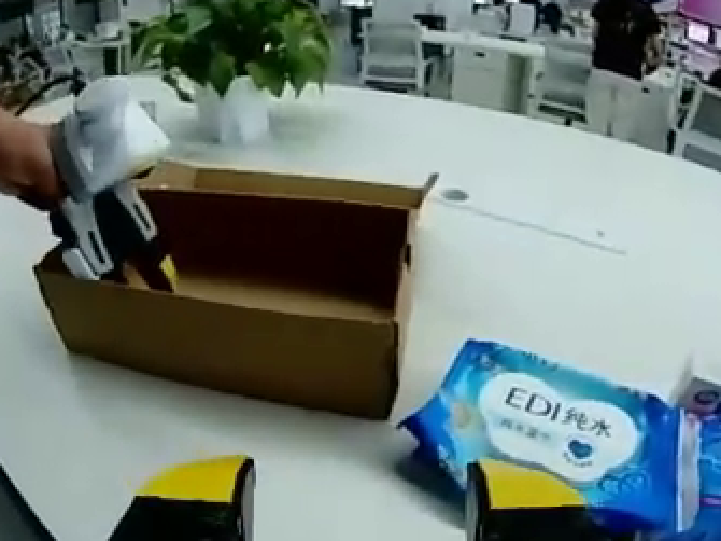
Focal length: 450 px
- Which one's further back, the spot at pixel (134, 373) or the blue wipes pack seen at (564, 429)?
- The spot at pixel (134, 373)
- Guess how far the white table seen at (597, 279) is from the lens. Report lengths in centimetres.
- 45.9 centimetres
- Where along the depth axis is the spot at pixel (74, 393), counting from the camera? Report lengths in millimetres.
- 307 millimetres
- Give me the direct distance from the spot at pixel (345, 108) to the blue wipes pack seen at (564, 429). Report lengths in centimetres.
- 94.4 centimetres
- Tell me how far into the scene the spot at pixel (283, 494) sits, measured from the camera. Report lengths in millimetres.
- 256 millimetres
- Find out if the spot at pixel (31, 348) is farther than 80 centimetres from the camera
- No
